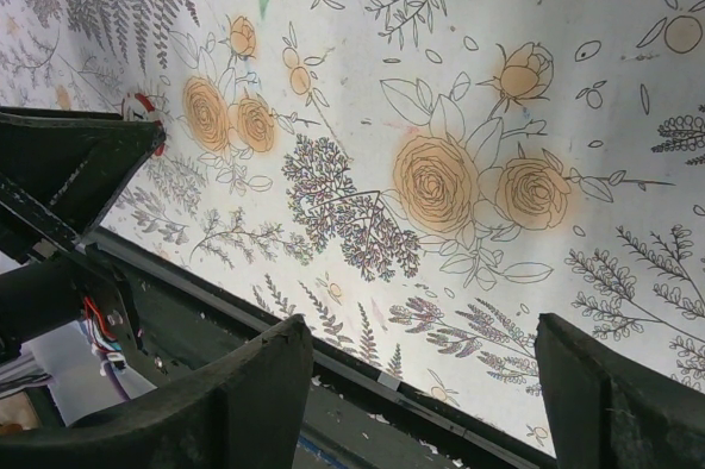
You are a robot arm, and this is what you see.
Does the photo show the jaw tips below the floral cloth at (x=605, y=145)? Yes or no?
yes
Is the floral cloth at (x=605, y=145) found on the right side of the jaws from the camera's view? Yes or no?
yes
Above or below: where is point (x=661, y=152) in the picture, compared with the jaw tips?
above
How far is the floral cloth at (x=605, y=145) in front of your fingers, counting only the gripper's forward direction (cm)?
4.6 cm
